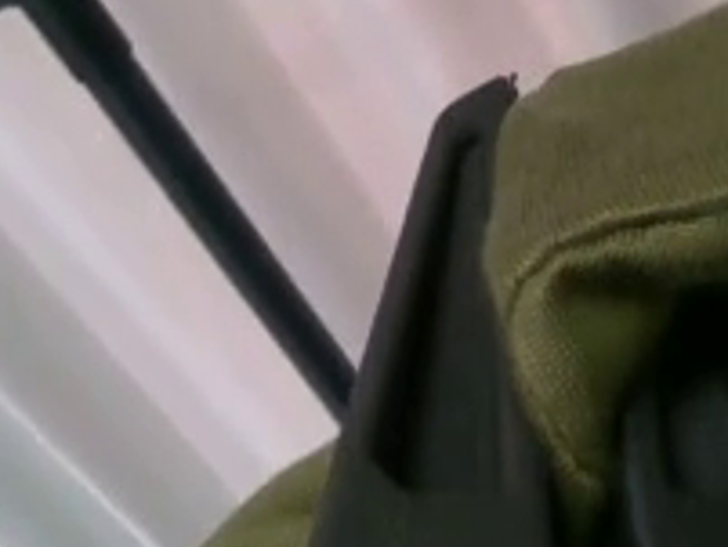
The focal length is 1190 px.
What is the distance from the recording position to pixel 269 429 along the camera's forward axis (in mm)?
1445

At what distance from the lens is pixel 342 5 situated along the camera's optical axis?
1.078 meters

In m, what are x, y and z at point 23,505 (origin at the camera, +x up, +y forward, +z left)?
(-0.281, 1.494, 0.414)

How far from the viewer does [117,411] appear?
4.669ft

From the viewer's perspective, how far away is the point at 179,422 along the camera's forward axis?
4.736ft

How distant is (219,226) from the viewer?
476 millimetres

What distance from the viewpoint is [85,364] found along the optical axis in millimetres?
1375

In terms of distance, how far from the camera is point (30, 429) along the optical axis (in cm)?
141.3

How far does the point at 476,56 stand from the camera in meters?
1.106

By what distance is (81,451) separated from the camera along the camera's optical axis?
1.444 metres
